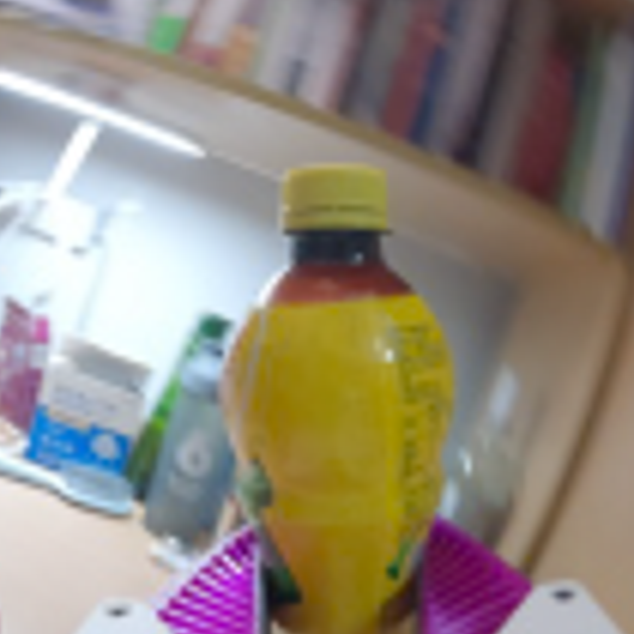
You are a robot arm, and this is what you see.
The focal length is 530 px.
Q1. between point 172,178 and point 292,105 which is further from camera
Tell me briefly.
A1. Point 172,178 sits farther back.

Q2. Which one is more distant from the lens: point 594,498 or point 184,250? Tell me briefly.
A2. It's point 184,250.

Q3. What is the depth value of point 576,425, in millimetres? Tell me briefly.
A3. It's roughly 488 millimetres from the lens.

Q4. Work out how far point 292,105 is from point 184,250. Use millimetres. Tell me briefly.
A4. About 413 millimetres.

